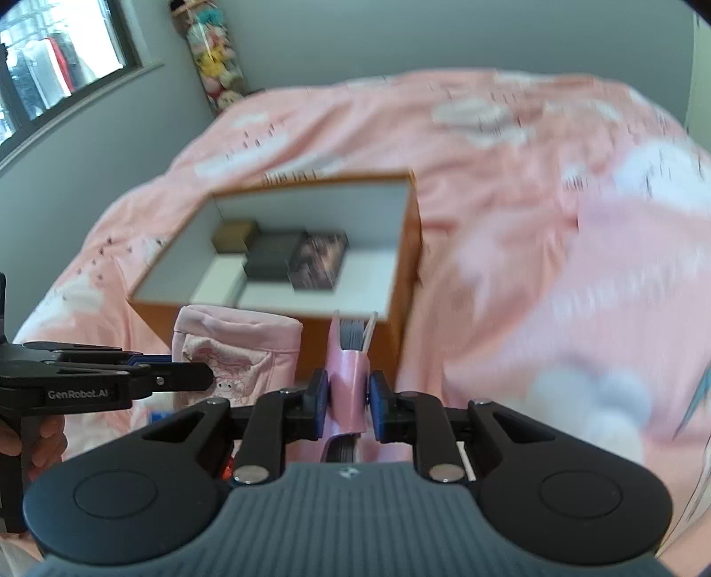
Find which of the spot near 351,369 and the spot at 344,134 lies farther from the camera. Reply in plain English.
Between the spot at 344,134 and the spot near 351,369, the one that lies farther from the camera is the spot at 344,134.
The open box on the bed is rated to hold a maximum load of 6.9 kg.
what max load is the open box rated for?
The open box is rated for a maximum load of 6.9 kg.
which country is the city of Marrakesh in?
Morocco
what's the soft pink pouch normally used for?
holding small items
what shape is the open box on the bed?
rectangular
what is distance of the pink patterned bedspread near 511,187 to the camera
I need it in mm. A rough figure will do. Reply in plain English.
Along the camera's viewing axis, the pink patterned bedspread near 511,187 is 458 mm out.
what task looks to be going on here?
handling small items on a bed
